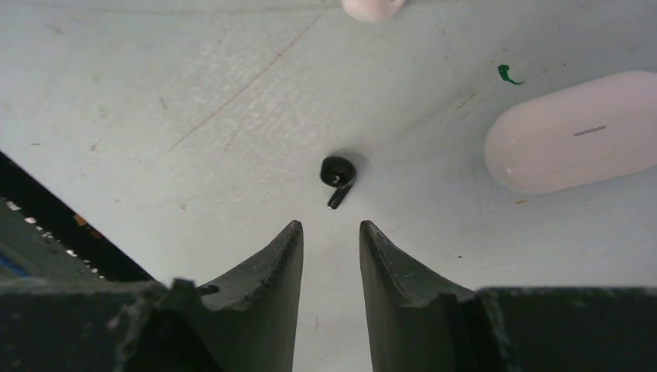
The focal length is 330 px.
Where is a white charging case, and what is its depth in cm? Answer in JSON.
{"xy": [573, 139], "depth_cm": 12.1}
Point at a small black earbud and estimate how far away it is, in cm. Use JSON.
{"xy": [338, 170], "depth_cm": 16.1}
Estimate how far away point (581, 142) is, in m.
0.121
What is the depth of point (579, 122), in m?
0.119
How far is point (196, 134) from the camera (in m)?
0.174
